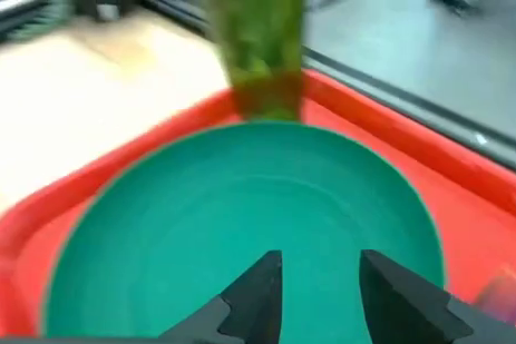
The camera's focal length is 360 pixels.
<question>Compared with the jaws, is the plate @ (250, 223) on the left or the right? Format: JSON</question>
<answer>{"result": "left"}</answer>
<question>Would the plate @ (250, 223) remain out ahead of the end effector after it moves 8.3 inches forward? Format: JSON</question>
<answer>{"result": false}</answer>
